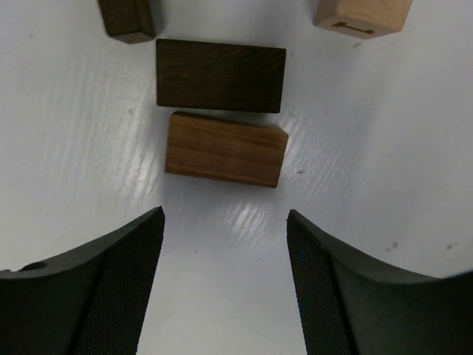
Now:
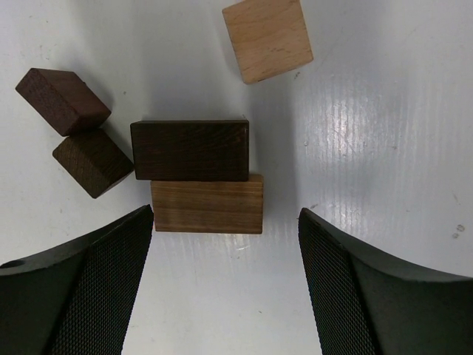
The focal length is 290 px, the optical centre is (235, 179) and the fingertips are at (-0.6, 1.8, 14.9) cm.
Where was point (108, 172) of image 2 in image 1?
[141, 17]
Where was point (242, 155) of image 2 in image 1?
[277, 85]
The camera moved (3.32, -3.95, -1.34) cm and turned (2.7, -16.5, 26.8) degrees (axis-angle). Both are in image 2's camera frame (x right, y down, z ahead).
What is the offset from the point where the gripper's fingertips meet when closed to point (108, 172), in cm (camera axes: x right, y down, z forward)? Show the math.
Same point in image 1: (141, 17)
Lens distortion: small
Without the rotation = (141, 17) rotated by (-2.7, 16.5, -26.8) degrees = (173, 81)
Disparity in y = 81 - 172 = -91 px
Pixels from centre = 81 - 179 = -98 px
Depth = (focal length * move down - pixels from centre * move ahead) / disparity = (290 * (-3.95) - (-98) * (-1.34)) / (-91) = (-1145.5 - 131.32) / (-91) = -1276.82 / (-91) = 14.0 cm
Right of the camera = (x - centre x) * depth / focal length = (108 - 235) * 14.0 / 290 = -6.1 cm
Down from the camera = (y - centre y) * depth / focal length = (172 - 179) * 14.0 / 290 = -0.3 cm
Offset = (right, down, depth) - fingertips = (-6.1, -0.3, 14.0) - (-0.6, 1.8, 14.9) = (-5.5, -2.1, -0.9) cm
Would closing now pinch that exact spot? no
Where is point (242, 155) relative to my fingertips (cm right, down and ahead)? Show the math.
Same point in image 1: (277, 85)
Lens distortion: small
Without the rotation = (277, 85) rotated by (-2.7, 16.5, -26.8) degrees = (316, 65)
Disparity in y = 65 - 155 = -90 px
Pixels from centre = 65 - 179 = -114 px
Depth = (focal length * move down - pixels from centre * move ahead) / disparity = (290 * (-3.95) - (-114) * (-1.34)) / (-90) = (-1145.5 - 152.76) / (-90) = -1298.26 / (-90) = 14.4 cm
Right of the camera = (x - centre x) * depth / focal length = (242 - 235) * 14.4 / 290 = 0.3 cm
Down from the camera = (y - centre y) * depth / focal length = (155 - 179) * 14.4 / 290 = -1.2 cm
Offset = (right, down, depth) - fingertips = (0.3, -1.2, 14.4) - (-0.6, 1.8, 14.9) = (0.9, -3.0, -0.5) cm
Would closing now pinch that exact spot? no
